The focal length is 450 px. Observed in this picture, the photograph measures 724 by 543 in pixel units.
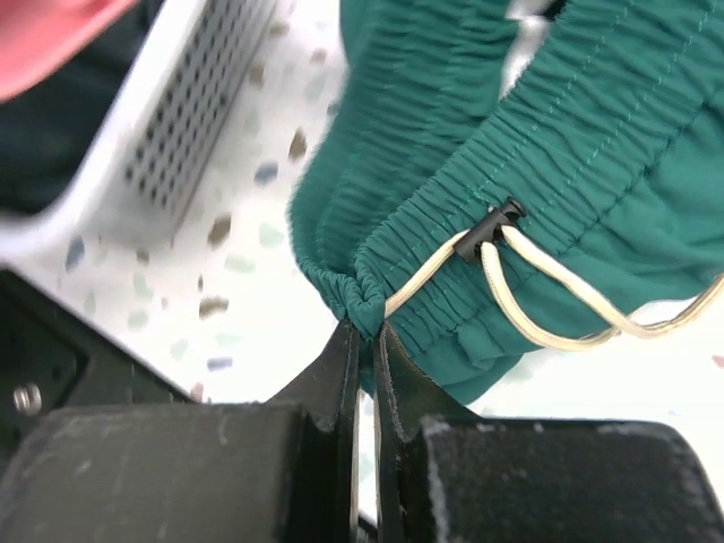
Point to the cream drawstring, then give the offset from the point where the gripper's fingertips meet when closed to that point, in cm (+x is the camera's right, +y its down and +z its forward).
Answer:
(574, 286), offset (6.5, -1.5, -1.1)

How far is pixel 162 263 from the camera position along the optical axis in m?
0.276

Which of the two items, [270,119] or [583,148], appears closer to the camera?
[583,148]

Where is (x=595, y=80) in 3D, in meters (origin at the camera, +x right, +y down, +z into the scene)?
(0.078, -0.068, 0.152)

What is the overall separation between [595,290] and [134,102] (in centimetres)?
18.4

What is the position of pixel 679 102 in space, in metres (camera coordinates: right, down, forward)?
(0.099, -0.057, 0.142)

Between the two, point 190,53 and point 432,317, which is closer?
point 432,317

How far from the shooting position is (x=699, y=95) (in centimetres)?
14.1

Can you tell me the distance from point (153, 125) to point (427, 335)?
158 millimetres

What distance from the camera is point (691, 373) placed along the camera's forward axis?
21.2 centimetres

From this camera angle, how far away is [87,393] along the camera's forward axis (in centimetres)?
26.3

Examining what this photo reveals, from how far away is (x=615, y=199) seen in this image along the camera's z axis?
14.2cm

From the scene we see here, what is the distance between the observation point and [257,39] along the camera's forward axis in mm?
293

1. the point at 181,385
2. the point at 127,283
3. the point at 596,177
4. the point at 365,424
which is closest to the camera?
the point at 596,177

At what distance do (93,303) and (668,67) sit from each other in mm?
317

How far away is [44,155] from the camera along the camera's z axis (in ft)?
0.611

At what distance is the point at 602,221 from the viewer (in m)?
0.142

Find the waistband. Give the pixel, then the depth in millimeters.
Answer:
[373,296], 139 millimeters

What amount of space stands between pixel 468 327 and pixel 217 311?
165 millimetres
